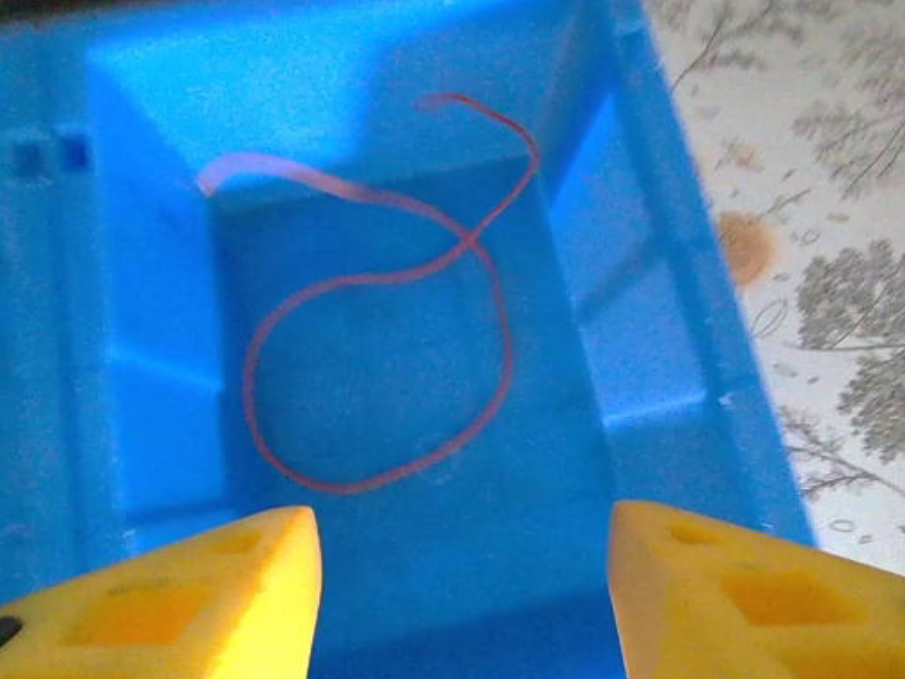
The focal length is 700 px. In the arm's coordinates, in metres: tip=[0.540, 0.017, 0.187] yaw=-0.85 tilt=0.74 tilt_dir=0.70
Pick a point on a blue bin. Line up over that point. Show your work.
Blue bin: pixel (75, 300)
Where the gripper would land: (456, 508)
Error right in the image ≈ -0.086 m
Error up in the image ≈ 0.049 m
Image right, in the arm's axes = (cos(yaw), sin(yaw)) = (cos(-0.85), sin(-0.85)) = (0.660, -0.751)
Image up, in the arm's axes = (-sin(yaw), cos(yaw)) = (0.751, 0.660)
Move = error right × image right + error up × image up = -0.086 × (0.660, -0.751) + 0.049 × (0.751, 0.660) = (-0.020, 0.097) m
Goal = tip + move = (0.540, 0.017) + (-0.020, 0.097) = (0.520, 0.114) m
Distance to move = √((-0.020)² + 0.097²) = 0.099 m
Lined up before the move (within 0.02 m)? 0.099 ≥ 0.02, so no
